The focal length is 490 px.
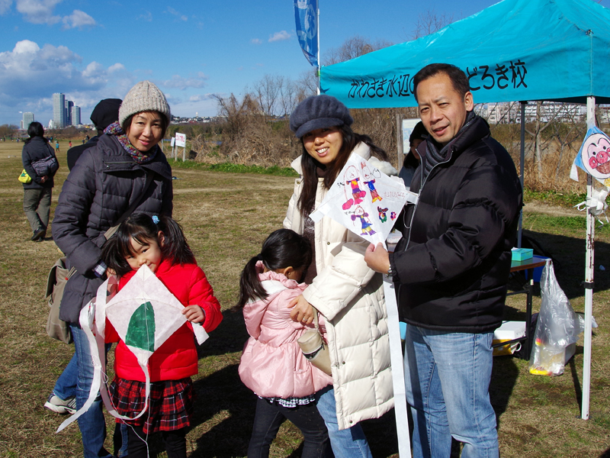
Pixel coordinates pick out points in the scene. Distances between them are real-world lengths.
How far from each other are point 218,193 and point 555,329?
1105cm

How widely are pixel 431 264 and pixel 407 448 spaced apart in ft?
2.32

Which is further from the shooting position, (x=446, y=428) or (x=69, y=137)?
(x=69, y=137)

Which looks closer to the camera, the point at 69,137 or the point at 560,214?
the point at 560,214

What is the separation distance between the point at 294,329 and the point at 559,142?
11526mm

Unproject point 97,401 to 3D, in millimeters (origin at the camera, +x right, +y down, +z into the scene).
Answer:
(-992, 824, 2312)

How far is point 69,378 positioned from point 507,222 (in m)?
2.70

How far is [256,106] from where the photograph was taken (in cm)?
2408

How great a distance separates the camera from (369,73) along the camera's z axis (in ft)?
14.7

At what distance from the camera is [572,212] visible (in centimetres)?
980

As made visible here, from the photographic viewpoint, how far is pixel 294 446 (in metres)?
2.83

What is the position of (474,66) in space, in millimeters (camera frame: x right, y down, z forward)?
(1194, -1147, 3449)

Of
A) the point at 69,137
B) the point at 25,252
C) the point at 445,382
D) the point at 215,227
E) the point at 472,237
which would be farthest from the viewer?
the point at 69,137

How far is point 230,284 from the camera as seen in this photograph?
5680 mm

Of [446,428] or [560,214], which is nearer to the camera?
[446,428]

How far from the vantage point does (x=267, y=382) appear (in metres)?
2.00

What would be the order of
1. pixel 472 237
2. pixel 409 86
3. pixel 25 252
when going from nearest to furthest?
pixel 472 237
pixel 409 86
pixel 25 252

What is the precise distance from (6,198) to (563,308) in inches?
549

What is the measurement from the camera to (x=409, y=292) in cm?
193

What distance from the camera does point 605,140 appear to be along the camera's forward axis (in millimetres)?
2905

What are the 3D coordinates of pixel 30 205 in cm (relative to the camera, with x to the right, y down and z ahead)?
(-471, -40, 824)

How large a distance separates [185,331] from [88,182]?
0.79 m

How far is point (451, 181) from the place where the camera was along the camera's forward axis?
1.73 meters
